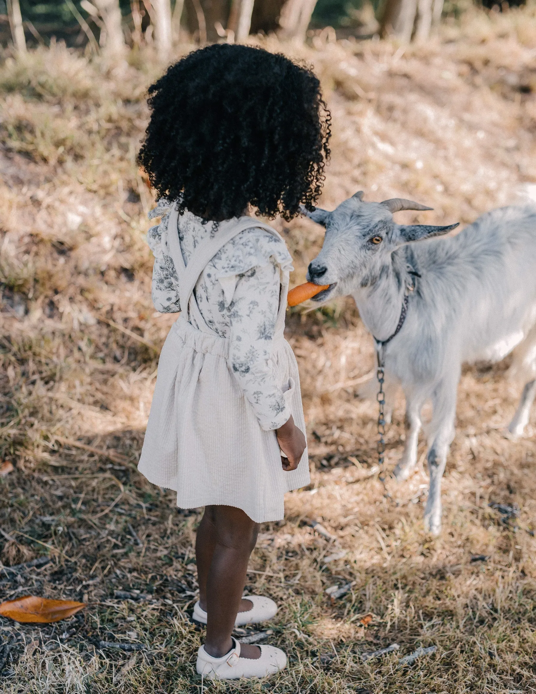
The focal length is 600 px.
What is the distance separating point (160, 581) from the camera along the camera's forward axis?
115 inches

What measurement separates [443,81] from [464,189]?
1.87 meters

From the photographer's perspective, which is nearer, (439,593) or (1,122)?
(439,593)

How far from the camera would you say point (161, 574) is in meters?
2.98

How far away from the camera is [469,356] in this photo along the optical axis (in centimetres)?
360

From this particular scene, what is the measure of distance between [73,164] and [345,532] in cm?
353

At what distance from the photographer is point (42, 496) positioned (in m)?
3.33

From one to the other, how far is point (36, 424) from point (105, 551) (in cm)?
94

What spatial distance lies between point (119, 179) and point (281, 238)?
11.2ft

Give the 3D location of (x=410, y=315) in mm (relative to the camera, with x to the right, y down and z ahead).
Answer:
(779, -173, 3271)

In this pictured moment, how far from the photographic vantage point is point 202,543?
7.75ft

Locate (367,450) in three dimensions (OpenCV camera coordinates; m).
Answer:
(0.65, 0.68, 3.95)

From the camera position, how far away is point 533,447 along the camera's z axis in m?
4.03

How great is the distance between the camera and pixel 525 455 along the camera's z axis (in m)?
3.95

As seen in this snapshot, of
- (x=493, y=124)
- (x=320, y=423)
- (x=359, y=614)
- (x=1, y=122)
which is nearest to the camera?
(x=359, y=614)

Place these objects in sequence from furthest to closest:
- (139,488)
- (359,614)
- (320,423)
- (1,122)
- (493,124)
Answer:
(493,124) → (1,122) → (320,423) → (139,488) → (359,614)

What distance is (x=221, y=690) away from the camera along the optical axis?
2326 mm

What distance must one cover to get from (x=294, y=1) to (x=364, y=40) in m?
1.42

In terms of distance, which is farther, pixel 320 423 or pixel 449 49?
pixel 449 49

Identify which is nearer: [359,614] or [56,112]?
[359,614]

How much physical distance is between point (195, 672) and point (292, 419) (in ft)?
4.01

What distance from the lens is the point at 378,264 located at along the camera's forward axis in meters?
3.04

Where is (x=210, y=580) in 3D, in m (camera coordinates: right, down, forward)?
(-0.21, 0.83, 2.13)
